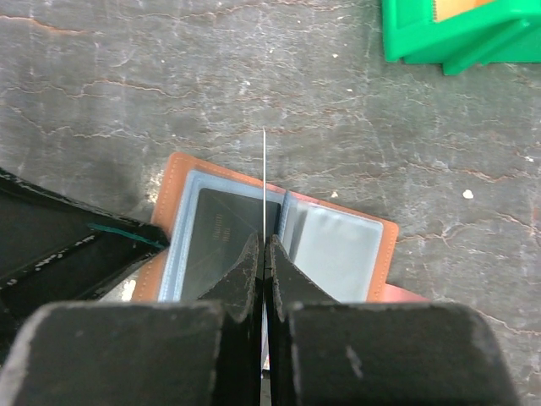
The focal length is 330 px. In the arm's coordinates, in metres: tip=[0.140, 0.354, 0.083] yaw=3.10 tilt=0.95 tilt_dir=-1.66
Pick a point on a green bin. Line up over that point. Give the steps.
Green bin: pixel (459, 34)
Where the gripper would land: (258, 237)
Gap right in the picture ~ 0.107 m
Gap up in the picture ~ 0.110 m
Picture right, in the arm's axes = (cos(yaw), sin(yaw)) = (cos(3.10), sin(3.10)) = (-0.999, 0.042)
Picture up, in the arm's axes = (-sin(yaw), cos(yaw)) = (-0.042, -0.999)
Move = gap right * picture right + gap up * picture up = 0.107 * (-0.999, 0.042) + 0.110 * (-0.042, -0.999) = (-0.112, -0.105) m
Target = tip + move = (0.140, 0.354) + (-0.112, -0.105) = (0.028, 0.249) m
Length of the move = sqrt((-0.112)**2 + (-0.105)**2) = 0.154 m
Lined up to begin with (within 0.02 m)? 0.154 >= 0.02, so no
